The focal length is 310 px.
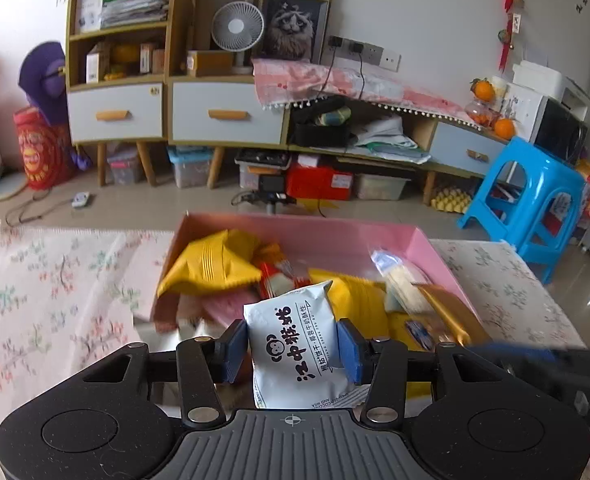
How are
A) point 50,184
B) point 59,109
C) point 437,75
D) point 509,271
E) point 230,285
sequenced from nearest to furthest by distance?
point 230,285
point 509,271
point 59,109
point 50,184
point 437,75

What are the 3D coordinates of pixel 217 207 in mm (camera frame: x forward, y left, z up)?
(1007, 261, 111)

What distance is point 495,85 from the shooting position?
42.32 inches

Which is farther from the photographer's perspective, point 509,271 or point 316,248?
point 509,271

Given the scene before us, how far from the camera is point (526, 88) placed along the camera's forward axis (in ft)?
3.17

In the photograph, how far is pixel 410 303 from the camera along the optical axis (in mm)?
249

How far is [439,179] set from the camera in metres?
1.30

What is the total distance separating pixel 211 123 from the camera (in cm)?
91.3

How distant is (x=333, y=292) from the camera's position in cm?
22.7

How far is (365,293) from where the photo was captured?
0.747ft

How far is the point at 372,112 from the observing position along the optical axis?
1035 millimetres

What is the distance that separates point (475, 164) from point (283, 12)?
973 millimetres

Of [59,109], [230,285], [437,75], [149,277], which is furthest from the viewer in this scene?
[437,75]

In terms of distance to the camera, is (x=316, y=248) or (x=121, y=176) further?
(x=121, y=176)

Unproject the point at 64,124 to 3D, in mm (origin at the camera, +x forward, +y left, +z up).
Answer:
(893, 914, 473)

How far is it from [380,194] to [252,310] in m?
1.13

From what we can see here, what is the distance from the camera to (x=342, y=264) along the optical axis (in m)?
0.32

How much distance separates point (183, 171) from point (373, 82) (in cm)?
75.0

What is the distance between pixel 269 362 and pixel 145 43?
115.9 cm

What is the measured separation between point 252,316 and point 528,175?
108.5cm

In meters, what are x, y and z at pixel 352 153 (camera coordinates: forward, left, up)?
(1.015, -0.200, 0.301)

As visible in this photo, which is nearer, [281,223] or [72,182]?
[281,223]

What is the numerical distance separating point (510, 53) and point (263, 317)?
5.535 feet
